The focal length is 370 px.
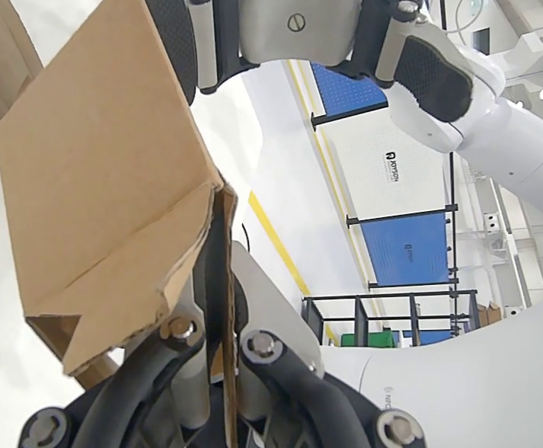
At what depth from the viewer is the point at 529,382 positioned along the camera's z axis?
14.89 inches

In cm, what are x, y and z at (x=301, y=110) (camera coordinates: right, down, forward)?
(26.0, -101.4, 338.0)

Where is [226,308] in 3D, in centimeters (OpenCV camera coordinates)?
(-1.3, 2.4, 10.4)

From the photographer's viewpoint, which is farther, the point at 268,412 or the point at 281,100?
the point at 281,100

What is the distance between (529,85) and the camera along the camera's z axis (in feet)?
17.089

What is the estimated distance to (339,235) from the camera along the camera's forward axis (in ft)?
12.929

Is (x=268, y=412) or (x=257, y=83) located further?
(x=257, y=83)

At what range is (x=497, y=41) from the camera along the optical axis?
540.5cm

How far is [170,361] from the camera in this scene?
3.19 inches

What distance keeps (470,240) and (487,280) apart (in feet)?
1.771

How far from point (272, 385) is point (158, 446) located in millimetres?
29

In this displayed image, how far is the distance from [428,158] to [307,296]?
6.031ft

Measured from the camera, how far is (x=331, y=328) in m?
3.048

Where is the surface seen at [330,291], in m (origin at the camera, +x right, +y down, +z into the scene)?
(0.527, 0.611, 3.357)

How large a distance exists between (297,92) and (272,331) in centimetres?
344.6

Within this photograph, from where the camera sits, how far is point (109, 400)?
0.069 meters

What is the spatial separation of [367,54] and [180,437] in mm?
179

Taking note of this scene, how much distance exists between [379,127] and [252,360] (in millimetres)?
3700

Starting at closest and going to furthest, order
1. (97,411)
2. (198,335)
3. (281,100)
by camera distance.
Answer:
(97,411) → (198,335) → (281,100)

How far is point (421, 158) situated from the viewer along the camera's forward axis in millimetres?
3603

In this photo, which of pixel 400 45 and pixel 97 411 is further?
pixel 400 45

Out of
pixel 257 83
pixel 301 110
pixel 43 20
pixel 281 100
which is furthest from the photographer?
pixel 301 110

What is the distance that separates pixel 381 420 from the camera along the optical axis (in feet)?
0.239
